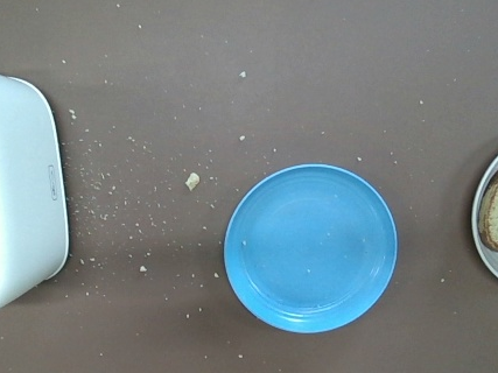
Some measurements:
Please tell me the depth of the blue plate at (310, 241) as seen from the camera. (in cm)
Answer: 53.1 centimeters.
Could you tell me the width of the blue plate at (310, 241) (cm)?
Answer: 19.6 centimeters.
